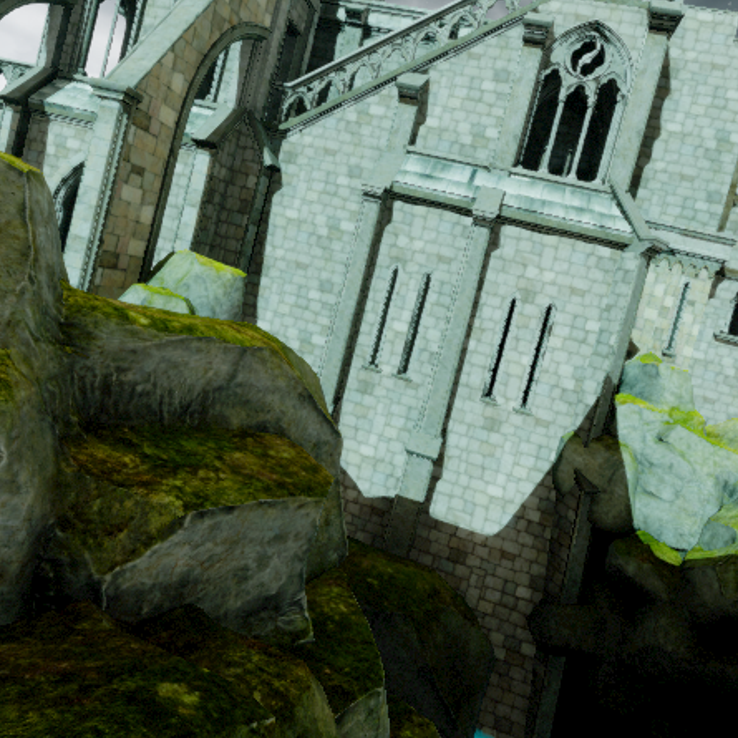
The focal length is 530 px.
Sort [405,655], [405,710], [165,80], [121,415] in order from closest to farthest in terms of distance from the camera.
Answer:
1. [121,415]
2. [405,710]
3. [405,655]
4. [165,80]

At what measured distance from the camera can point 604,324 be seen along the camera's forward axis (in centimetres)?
1357

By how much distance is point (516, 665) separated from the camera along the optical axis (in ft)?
47.5

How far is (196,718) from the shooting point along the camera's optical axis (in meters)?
3.08

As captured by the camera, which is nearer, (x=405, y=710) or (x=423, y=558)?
(x=405, y=710)

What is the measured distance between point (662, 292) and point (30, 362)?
55.1ft

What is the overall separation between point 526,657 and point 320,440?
10117 millimetres

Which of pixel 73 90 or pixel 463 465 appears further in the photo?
pixel 73 90

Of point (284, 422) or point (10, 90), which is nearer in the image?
point (284, 422)

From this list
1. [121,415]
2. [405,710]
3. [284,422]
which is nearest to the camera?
[121,415]

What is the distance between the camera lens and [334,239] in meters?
16.3

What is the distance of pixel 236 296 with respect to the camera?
13.7m

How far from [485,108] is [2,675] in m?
15.8

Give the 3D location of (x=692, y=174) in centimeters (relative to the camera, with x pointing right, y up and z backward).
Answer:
(1040, 622, -1585)

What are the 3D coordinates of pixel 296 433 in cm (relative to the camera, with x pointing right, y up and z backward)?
(-102, -89, -783)

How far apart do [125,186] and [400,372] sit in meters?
8.31

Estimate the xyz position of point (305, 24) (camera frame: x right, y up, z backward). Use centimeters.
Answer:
(-219, 1206, -1757)

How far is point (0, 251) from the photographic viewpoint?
4973 millimetres

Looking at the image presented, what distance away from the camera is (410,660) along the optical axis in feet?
37.1

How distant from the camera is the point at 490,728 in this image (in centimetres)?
1460

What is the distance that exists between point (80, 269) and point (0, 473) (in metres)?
9.12

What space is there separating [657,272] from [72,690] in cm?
1749

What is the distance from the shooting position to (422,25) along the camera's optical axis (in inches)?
585
